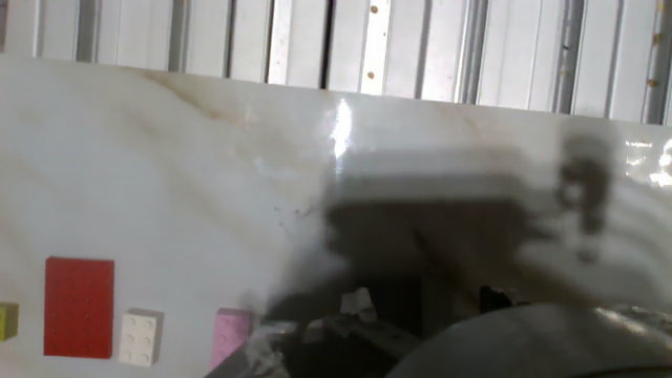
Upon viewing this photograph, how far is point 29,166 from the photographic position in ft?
0.716

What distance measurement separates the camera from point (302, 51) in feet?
0.725

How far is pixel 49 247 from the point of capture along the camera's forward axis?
0.219 meters

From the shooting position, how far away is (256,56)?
22.0cm

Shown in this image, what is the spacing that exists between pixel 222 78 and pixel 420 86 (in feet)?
0.302

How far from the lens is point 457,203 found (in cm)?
22.3

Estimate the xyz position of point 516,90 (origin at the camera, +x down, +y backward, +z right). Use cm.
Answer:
(-4.7, -22.3, 8.1)

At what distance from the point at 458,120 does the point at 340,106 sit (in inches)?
2.18

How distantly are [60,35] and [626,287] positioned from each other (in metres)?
0.288

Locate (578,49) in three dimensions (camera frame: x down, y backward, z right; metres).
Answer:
(-0.066, -0.223, 0.110)

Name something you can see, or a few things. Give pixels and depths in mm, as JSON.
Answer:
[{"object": "table", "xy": [189, 167], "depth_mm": 220}]

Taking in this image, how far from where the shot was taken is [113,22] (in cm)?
21.9

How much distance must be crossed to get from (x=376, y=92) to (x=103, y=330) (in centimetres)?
16.6

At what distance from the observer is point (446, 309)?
8.77 inches

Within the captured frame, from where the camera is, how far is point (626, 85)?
0.224 metres
